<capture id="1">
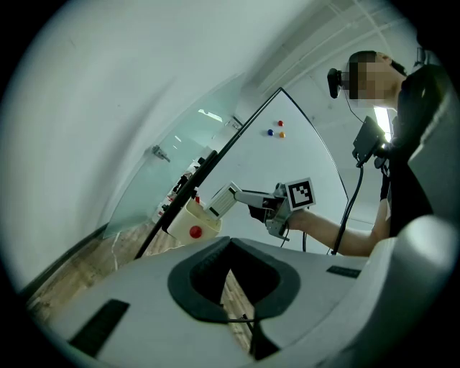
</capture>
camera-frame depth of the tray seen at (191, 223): 254 millimeters
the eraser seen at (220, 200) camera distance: 282 millimeters
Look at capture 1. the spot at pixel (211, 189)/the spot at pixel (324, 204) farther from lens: the spot at pixel (324, 204)
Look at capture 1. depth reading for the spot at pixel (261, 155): 425 millimeters
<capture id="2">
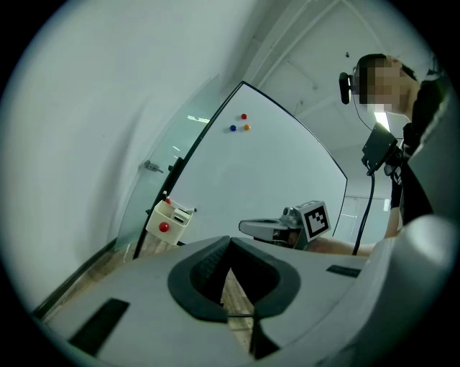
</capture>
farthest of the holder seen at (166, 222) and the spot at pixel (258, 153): the spot at pixel (258, 153)
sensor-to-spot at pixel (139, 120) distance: 529 millimeters
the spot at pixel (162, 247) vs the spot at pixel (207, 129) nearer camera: the spot at pixel (207, 129)
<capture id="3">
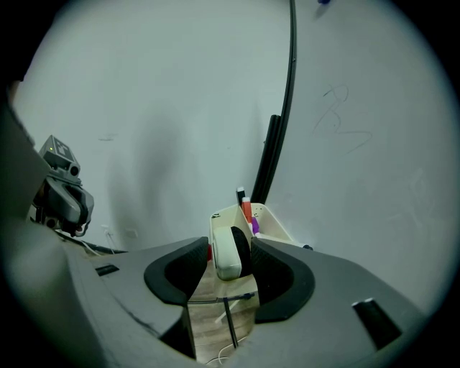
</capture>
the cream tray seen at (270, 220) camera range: 175 millimeters
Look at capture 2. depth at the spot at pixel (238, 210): 453 millimeters
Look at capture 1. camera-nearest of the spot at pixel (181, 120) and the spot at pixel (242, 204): the spot at pixel (242, 204)
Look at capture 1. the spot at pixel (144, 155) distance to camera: 737 millimeters
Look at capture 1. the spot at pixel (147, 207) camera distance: 1226 millimeters
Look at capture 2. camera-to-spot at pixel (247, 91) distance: 493 millimeters
